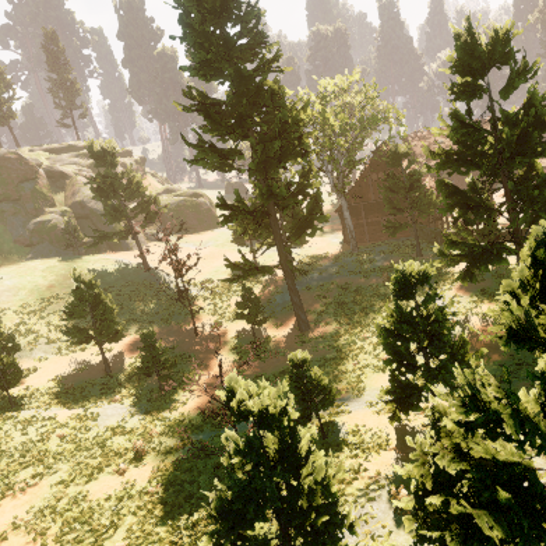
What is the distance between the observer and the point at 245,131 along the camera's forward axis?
23000 mm

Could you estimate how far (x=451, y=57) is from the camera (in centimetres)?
1754

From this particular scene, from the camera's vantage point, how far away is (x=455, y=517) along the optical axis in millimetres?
5030

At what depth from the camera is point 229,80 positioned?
22.0 meters

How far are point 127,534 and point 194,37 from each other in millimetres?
20617

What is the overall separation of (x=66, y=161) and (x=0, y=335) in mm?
36777

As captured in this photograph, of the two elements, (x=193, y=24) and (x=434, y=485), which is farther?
(x=193, y=24)

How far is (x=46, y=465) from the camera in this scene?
19.0 metres

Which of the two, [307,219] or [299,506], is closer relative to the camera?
[299,506]

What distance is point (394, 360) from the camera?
1426 cm

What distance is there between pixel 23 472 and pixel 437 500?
18500 millimetres

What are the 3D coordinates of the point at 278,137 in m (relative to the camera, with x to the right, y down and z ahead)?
(0.38, -6.92, 22.54)

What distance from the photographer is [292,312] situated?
31.1m

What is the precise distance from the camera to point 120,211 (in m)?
36.9

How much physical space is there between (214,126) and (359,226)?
67.3 ft

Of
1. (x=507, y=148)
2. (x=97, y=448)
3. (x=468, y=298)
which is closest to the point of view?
(x=507, y=148)

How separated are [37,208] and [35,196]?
50.4 inches

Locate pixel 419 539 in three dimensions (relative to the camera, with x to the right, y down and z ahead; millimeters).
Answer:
(2213, 3958, 6623)

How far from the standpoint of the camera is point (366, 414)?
17.5 metres

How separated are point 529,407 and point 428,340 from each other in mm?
6496

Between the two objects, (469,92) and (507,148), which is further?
(469,92)

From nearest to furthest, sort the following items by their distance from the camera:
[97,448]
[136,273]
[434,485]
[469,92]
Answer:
[434,485]
[469,92]
[97,448]
[136,273]

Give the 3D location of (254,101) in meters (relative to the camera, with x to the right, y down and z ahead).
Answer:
(-0.84, -8.99, 23.16)
